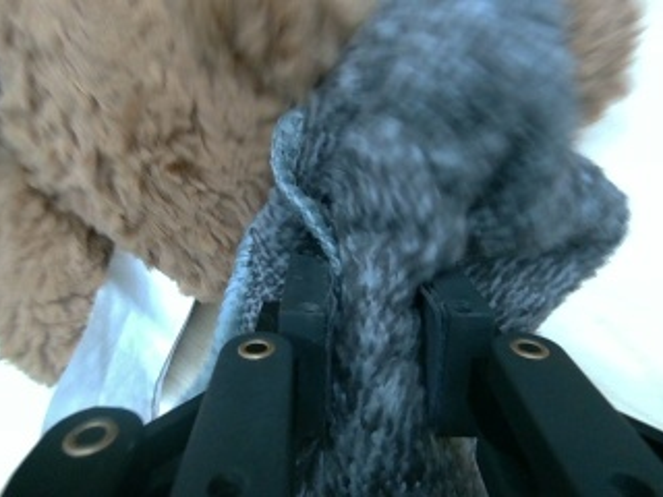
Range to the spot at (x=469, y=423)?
about 79 millimetres
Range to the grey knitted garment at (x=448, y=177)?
about 81 millimetres
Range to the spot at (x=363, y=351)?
about 80 millimetres
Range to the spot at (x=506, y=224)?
about 87 millimetres
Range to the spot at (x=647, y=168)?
about 188 millimetres
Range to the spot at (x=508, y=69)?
about 80 millimetres
